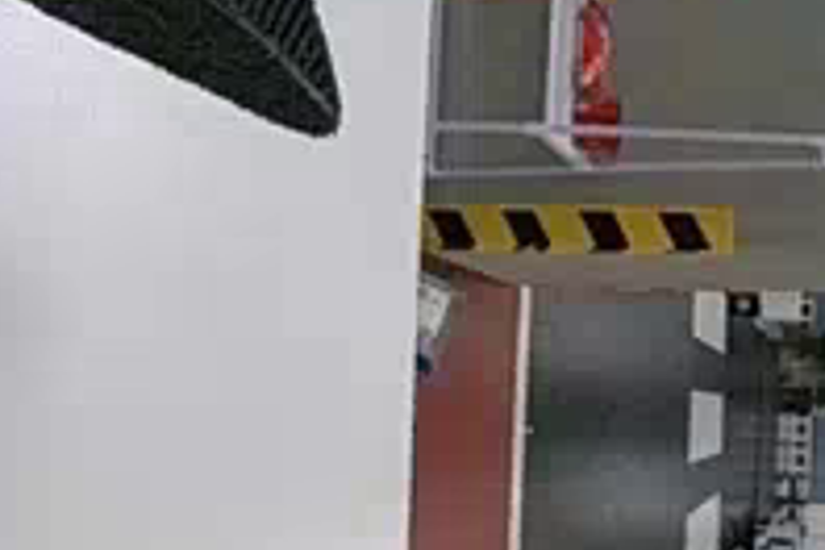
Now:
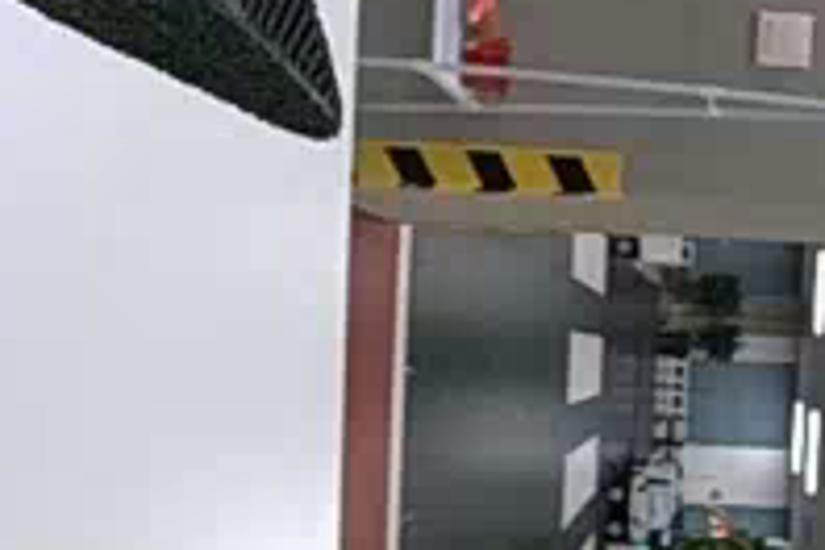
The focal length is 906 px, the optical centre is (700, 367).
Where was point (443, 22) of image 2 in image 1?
[556, 87]
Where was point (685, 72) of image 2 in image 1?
[799, 124]
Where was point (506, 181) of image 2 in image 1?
[619, 240]
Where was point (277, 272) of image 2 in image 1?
[327, 332]
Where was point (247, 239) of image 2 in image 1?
[290, 296]
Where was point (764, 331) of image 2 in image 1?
out of view
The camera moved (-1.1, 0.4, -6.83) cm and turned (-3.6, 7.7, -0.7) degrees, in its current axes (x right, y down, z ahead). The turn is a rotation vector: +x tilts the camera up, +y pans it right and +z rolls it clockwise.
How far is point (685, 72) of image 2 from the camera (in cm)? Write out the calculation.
Same point in image 1: (799, 124)
Lens distortion: small
With the camera's turn undone = (799, 124) rotated by (3.6, -7.7, 0.7) degrees = (681, 64)
Parallax in y = 64 - 72 = -8 px, too small to triangulate
Depth: about 206.5 cm
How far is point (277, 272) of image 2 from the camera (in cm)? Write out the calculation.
Same point in image 1: (327, 332)
Lens distortion: small
With the camera's turn undone = (327, 332) rotated by (3.6, -7.7, 0.7) degrees = (174, 265)
Parallax in x = 174 - 277 = -103 px
Pixels from centre = 174 - 700 = -526 px
Depth = (focal length * move right - pixels from centre * move ahead) / parallax = (906 * (-1.1) - (-526) * (-6.83)) / (-103) = (-996.6 - 3592.58) / (-103) = -4589.18 / (-103) = 44.6 cm
